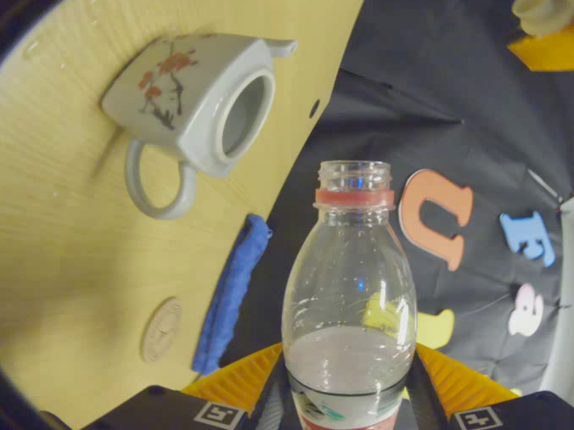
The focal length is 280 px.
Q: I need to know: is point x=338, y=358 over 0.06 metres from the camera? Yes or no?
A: Yes.
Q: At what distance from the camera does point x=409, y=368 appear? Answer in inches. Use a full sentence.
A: From where the picture was taken, point x=409, y=368 is about 3.9 inches away.
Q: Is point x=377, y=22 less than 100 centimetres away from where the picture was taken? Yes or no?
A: Yes.
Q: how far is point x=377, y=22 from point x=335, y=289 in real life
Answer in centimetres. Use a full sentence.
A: Point x=377, y=22 lies at a distance from point x=335, y=289 of about 87.2 centimetres.
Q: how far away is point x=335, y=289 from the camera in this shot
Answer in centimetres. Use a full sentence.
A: Point x=335, y=289 lies at roughly 9.6 centimetres from the camera.
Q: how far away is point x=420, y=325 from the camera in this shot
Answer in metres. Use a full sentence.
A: The distance from the camera to point x=420, y=325 is 0.667 metres.
